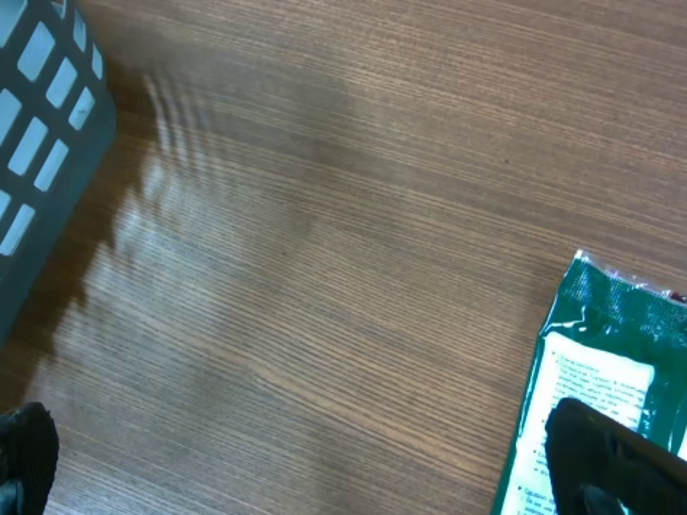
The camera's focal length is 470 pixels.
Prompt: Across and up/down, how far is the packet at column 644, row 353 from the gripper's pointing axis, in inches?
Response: To line the gripper up with the packet at column 644, row 353 in its own frame, it should move 6.8 in right and 2.8 in down.

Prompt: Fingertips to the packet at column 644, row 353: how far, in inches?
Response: Measured from the fingertips, the packet at column 644, row 353 is 8.7 in away.

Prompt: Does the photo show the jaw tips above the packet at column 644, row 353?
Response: No.

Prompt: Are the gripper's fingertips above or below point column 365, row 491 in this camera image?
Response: In the camera image, the gripper's fingertips are above point column 365, row 491.

